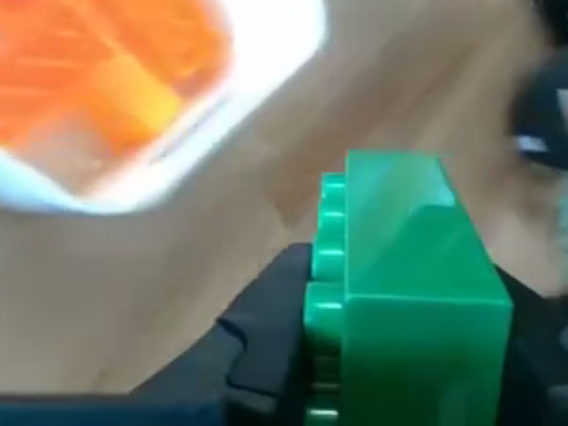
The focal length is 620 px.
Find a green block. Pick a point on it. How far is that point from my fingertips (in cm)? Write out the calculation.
Where the fingertips would meet: pixel (379, 278), depth ≈ 11.0 cm
Green block: pixel (408, 305), depth ≈ 7.1 cm
Forward = object depth − fingertip depth = 7.1 − 11.0 = -3.9 cm
Right of the fingertips ≈ 0.0 cm
Down from the fingertips ≈ -0.3 cm
Distance = √(forward² + right² + down²) = √((-3.9)² + 0.0² + (-0.3)²) = 3.9 cm
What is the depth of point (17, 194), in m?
0.206
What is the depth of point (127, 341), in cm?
26.4
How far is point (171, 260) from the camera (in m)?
0.284
